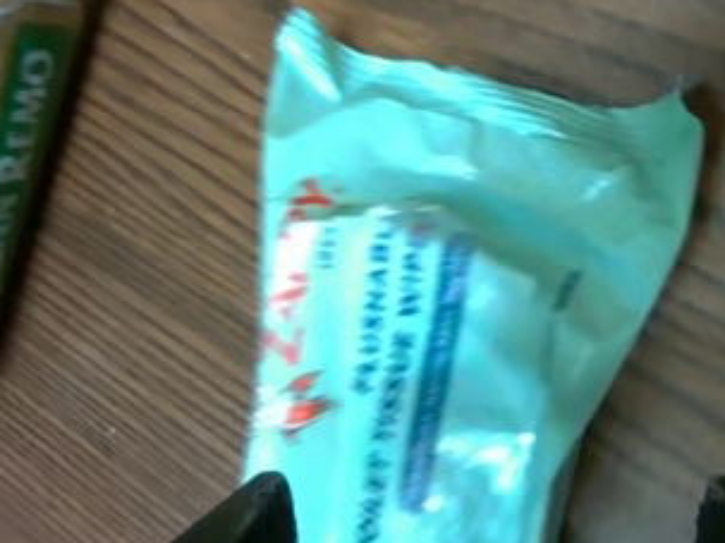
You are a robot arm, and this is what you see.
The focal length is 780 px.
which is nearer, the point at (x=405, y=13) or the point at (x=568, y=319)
The point at (x=568, y=319)
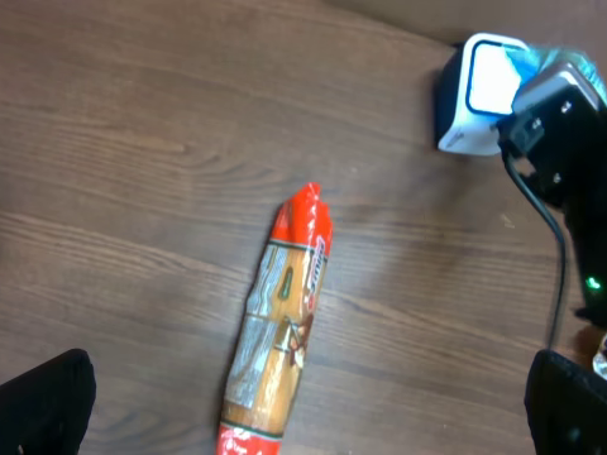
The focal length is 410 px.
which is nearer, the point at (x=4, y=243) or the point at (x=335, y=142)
The point at (x=4, y=243)
